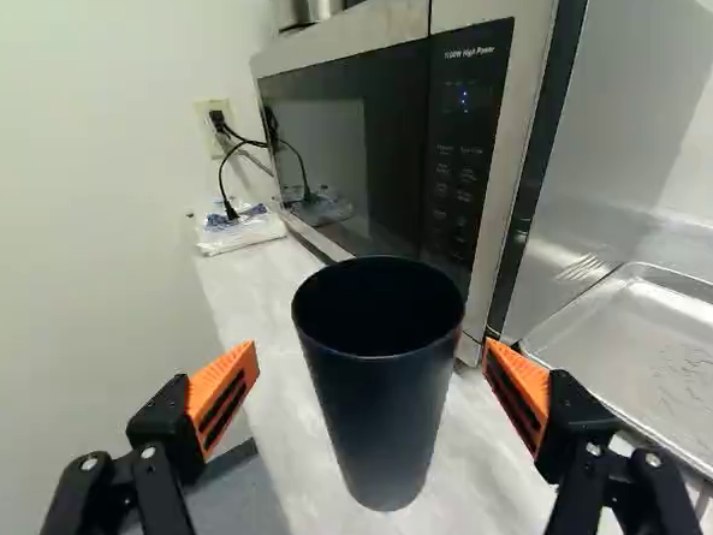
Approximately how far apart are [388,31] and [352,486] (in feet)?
1.114

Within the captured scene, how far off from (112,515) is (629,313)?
0.503 m

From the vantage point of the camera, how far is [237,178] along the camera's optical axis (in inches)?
25.07

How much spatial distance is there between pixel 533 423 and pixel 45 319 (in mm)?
821

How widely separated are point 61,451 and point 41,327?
1.178 ft

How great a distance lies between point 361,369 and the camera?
0.371 feet

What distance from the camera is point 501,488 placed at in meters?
0.205

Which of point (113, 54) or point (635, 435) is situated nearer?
point (635, 435)

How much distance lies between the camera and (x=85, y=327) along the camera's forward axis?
60.4cm

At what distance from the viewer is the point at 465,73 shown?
7.40 inches

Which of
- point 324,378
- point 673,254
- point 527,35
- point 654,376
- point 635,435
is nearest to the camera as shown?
point 324,378

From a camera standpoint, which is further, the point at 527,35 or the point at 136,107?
the point at 136,107

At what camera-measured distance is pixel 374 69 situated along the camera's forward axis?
0.258 metres

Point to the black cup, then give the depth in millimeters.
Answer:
(381, 392), 120 millimeters

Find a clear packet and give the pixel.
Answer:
(239, 227)

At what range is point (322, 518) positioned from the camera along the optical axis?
0.639ft

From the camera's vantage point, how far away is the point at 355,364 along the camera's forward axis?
0.368 ft

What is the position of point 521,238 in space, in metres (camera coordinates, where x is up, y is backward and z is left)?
(0.021, -0.206, -0.121)

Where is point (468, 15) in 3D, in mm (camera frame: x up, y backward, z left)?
(151, -175, -67)
